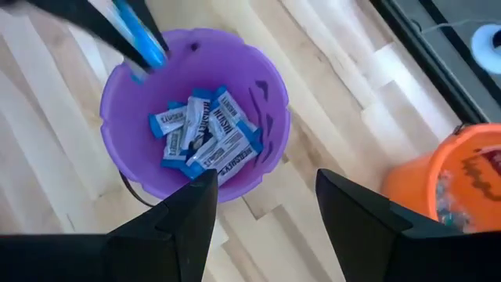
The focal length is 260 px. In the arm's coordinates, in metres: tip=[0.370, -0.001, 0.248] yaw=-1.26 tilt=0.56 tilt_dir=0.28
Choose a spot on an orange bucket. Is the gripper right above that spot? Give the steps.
Orange bucket: at (465, 159)
Where the gripper would land: (258, 187)
Offset right in the picture: about 0.277 m
Offset up in the picture: about 0.037 m
Picture right, in the arm's axes = (cos(yaw), sin(yaw)) = (cos(-1.26), sin(-1.26)) = (0.306, -0.952)
Picture up, in the arm's axes = (-sin(yaw), cos(yaw)) = (0.952, 0.306)
Move = offset right * picture right + offset up * picture up = 0.277 * (0.306, -0.952) + 0.037 * (0.952, 0.306) = (0.120, -0.252) m
Target = tip + move = (0.370, -0.001) + (0.120, -0.252) = (0.490, -0.253) m
Distance to move = sqrt(0.120^2 + (-0.252)^2) = 0.279 m
Lined up (within 0.02 m)? 0.279 >= 0.02, so no
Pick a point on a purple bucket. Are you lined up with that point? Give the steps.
Purple bucket: at (227, 63)
Where the gripper would land: (258, 187)
Offset right in the picture: about -0.033 m
Offset up in the picture: about 0.143 m
Picture right, in the arm's axes = (cos(yaw), sin(yaw)) = (cos(-1.26), sin(-1.26)) = (0.306, -0.952)
Picture up, in the arm's axes = (-sin(yaw), cos(yaw)) = (0.952, 0.306)
Move = offset right * picture right + offset up * picture up = -0.033 * (0.306, -0.952) + 0.143 * (0.952, 0.306) = (0.126, 0.075) m
Target = tip + move = (0.370, -0.001) + (0.126, 0.075) = (0.496, 0.074) m
Distance to move = sqrt(0.126^2 + 0.075^2) = 0.147 m
Lined up (within 0.02 m)? 0.147 >= 0.02, so no
